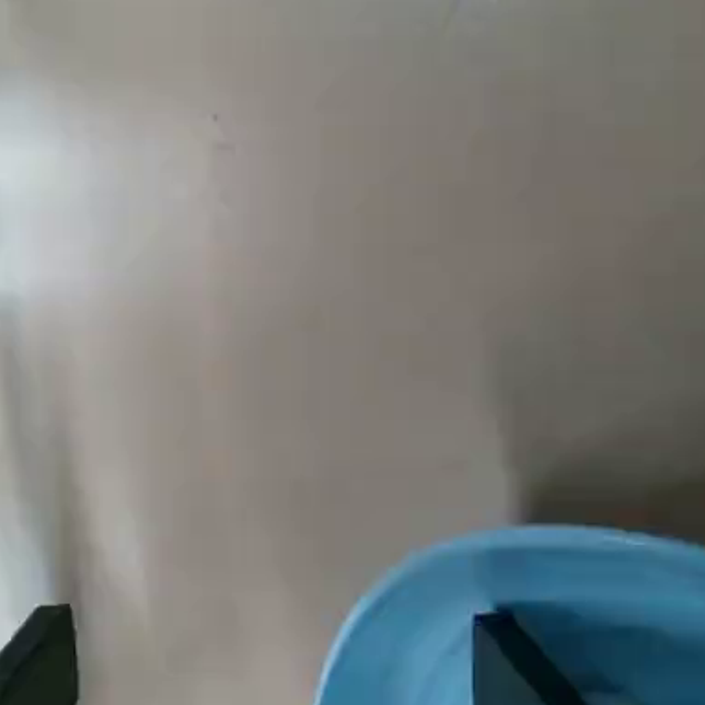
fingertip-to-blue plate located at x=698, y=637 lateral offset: right 6.8 cm
